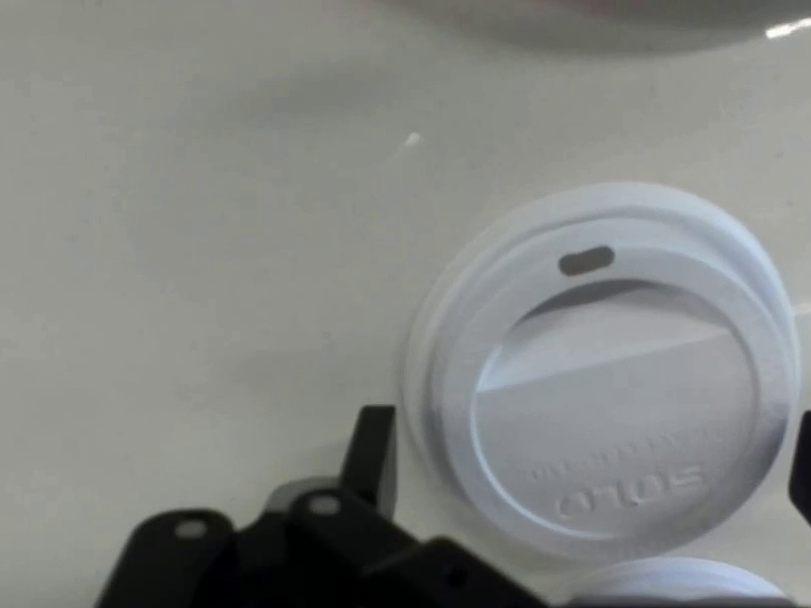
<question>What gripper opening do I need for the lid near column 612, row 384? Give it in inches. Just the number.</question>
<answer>3.5</answer>
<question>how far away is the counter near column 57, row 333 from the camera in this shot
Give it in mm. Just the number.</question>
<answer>173</answer>
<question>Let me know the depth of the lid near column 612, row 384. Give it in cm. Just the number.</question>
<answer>16.4</answer>
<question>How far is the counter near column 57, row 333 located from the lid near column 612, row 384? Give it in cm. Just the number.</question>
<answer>12.9</answer>
